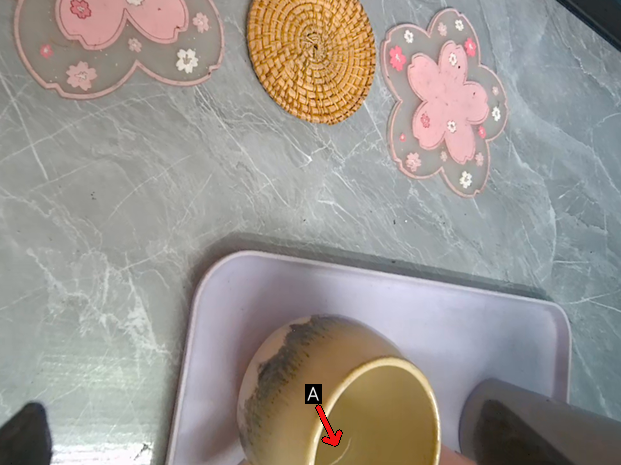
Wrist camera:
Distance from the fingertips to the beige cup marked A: 7 inches.
